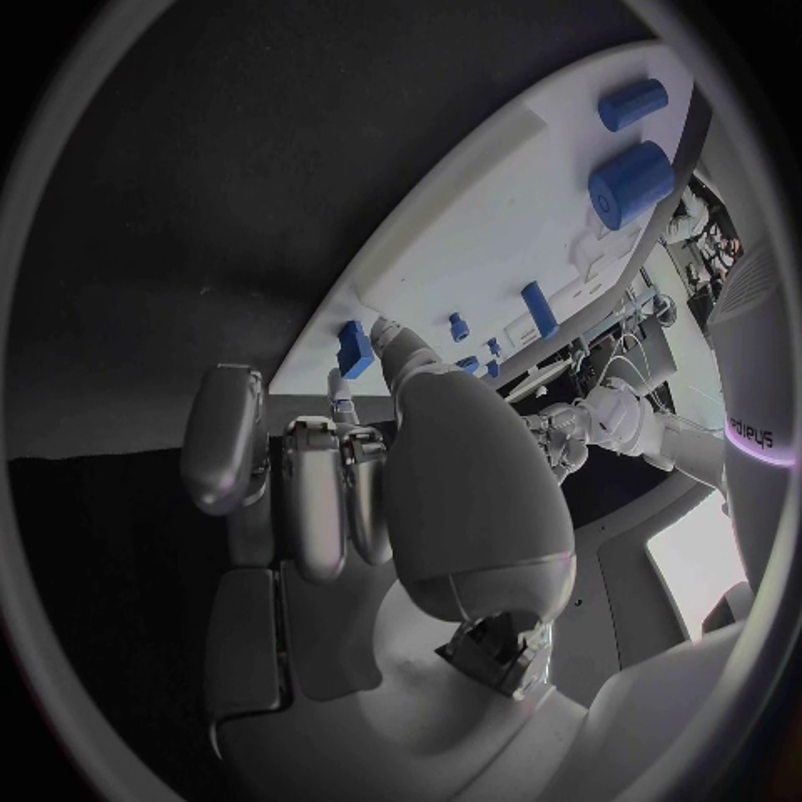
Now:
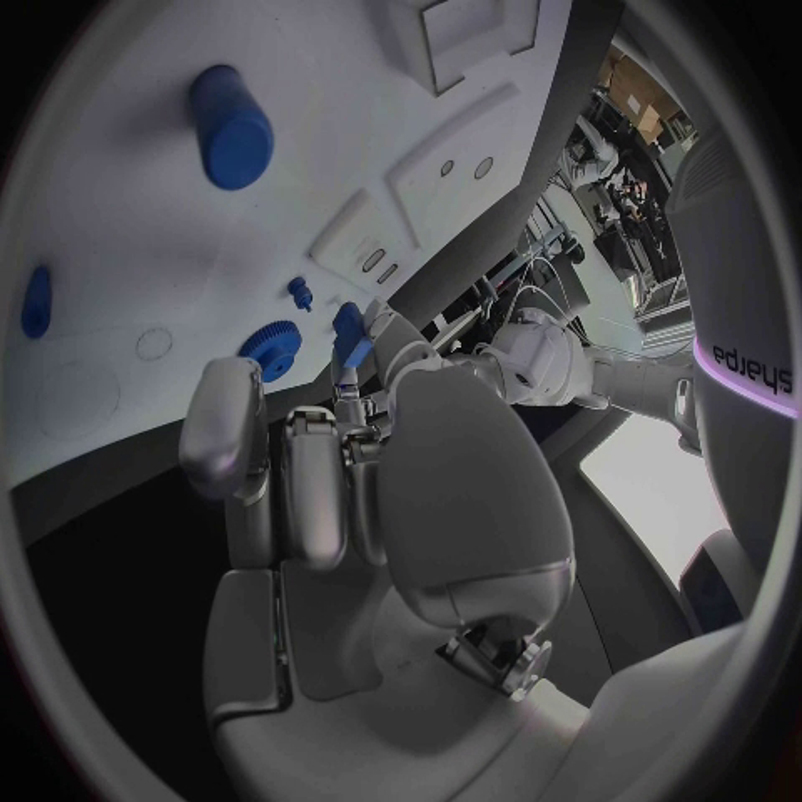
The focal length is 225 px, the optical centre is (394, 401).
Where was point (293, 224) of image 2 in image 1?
[509, 316]
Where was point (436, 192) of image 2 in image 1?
[568, 302]
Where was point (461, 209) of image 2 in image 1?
[577, 305]
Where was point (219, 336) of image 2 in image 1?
[450, 356]
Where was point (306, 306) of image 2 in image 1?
[497, 354]
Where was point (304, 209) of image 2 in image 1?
[516, 311]
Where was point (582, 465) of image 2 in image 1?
[649, 543]
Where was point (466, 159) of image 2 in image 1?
[586, 286]
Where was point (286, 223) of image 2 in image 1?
[507, 315]
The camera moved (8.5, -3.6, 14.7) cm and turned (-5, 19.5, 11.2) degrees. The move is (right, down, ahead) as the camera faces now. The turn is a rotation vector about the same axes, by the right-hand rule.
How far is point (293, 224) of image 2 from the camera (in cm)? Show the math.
In image 1: (509, 316)
Lens distortion: too large to triangulate
Depth ≈ 10.4 cm
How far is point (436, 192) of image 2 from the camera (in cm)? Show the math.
In image 1: (568, 302)
Lens distortion: too large to triangulate
Depth ≈ 15.1 cm
